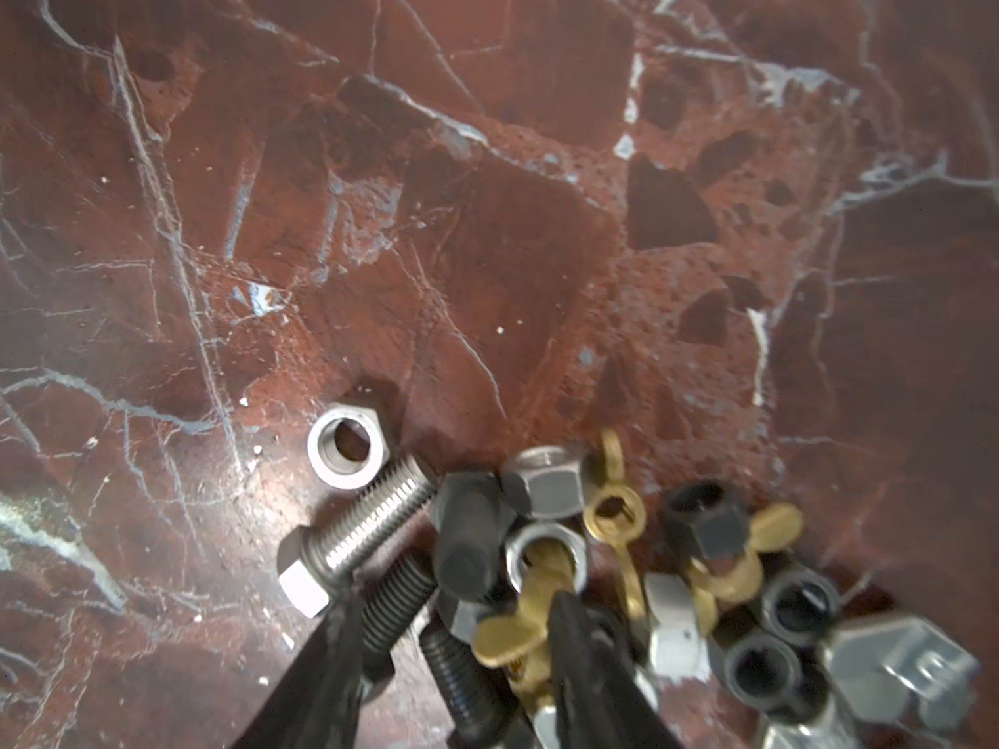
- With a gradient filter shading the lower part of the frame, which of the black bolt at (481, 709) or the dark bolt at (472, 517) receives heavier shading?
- The black bolt
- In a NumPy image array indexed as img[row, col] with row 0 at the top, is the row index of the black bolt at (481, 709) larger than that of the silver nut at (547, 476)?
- Yes
